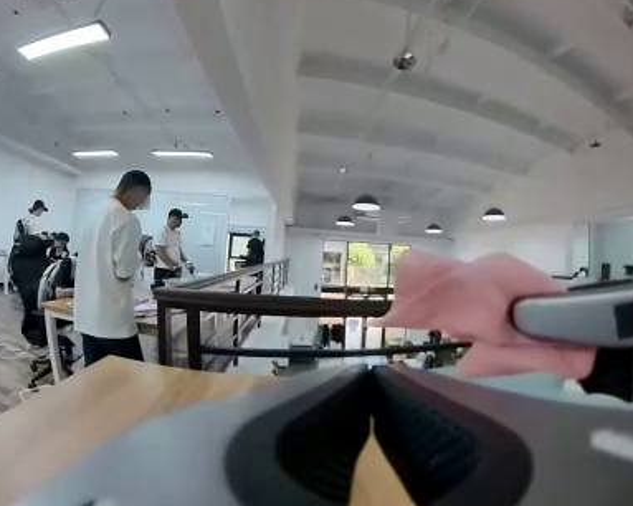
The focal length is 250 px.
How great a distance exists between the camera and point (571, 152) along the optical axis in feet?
11.550

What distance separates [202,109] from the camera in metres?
4.336

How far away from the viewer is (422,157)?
5276mm

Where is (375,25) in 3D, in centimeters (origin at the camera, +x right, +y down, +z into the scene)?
(57.3, -266.3, 221.3)

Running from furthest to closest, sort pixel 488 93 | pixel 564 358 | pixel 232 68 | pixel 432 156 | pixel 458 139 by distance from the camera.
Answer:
pixel 432 156 → pixel 458 139 → pixel 488 93 → pixel 232 68 → pixel 564 358

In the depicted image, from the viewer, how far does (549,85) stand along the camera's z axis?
2222mm

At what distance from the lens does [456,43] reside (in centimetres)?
218.4

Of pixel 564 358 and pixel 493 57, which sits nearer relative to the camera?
pixel 564 358

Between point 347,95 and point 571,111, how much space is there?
4023mm

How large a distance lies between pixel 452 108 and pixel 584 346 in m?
4.471

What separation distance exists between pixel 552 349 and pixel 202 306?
114.4 cm

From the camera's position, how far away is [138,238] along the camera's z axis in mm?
1237

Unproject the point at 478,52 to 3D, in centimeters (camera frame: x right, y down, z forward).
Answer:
(196.0, -261.2, 219.4)

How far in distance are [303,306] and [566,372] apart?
3.296 feet

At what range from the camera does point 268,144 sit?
2.593m

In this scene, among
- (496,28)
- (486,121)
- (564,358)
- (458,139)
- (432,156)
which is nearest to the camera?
(564,358)

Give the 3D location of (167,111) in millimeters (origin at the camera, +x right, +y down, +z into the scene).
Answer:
(-3038, -2701, 4313)

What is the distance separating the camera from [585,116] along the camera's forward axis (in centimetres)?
245.6

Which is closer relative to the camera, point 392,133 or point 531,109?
point 531,109

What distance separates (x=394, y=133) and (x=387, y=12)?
9.393ft

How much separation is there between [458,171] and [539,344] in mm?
6770

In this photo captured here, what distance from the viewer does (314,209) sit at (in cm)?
652.3

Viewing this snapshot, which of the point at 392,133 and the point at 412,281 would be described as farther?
the point at 392,133
